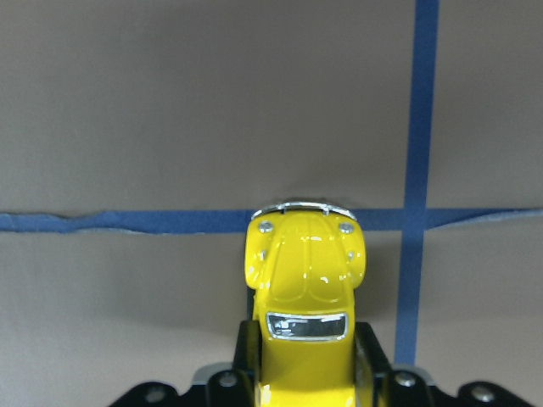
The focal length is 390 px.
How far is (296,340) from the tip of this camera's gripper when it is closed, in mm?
24

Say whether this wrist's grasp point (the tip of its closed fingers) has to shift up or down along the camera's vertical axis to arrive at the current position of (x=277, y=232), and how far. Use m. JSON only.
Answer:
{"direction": "up", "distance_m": 0.047}

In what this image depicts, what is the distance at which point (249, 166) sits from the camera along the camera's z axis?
0.165 metres

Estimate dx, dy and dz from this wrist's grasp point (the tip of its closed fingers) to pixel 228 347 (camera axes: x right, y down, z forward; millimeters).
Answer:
(-33, 7, 16)

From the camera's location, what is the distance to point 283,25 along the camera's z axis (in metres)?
0.157

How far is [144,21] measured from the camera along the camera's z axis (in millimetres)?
153

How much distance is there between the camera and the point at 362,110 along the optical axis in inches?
6.47

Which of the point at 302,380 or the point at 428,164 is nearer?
the point at 302,380

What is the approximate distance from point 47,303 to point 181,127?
9.5cm

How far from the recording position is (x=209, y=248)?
0.169 metres

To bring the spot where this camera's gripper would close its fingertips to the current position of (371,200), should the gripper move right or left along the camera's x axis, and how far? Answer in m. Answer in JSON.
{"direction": "right", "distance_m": 0.030}

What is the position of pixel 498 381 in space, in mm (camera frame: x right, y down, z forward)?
(109, 87, 190)

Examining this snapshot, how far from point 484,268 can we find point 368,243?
56 millimetres

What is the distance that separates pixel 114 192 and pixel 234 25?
0.275 ft

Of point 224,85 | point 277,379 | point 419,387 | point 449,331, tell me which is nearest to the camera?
point 419,387

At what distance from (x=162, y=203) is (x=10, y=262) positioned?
0.224 feet

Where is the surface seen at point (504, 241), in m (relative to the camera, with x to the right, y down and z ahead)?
(0.105, 0.018, 0.179)

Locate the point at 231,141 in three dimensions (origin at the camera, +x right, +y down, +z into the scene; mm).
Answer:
(-18, -26, 163)

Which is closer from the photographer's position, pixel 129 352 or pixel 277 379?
pixel 277 379

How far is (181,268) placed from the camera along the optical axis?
6.67 inches

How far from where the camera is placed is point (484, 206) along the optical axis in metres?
0.176

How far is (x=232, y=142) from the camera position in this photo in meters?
0.163

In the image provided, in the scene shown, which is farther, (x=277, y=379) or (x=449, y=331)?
(x=449, y=331)

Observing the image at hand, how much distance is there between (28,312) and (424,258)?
0.175 metres

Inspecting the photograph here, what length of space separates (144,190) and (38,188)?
42mm

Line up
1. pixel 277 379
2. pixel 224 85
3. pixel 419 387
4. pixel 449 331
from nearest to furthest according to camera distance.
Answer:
pixel 419 387 < pixel 277 379 < pixel 224 85 < pixel 449 331

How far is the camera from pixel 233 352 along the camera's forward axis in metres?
0.177
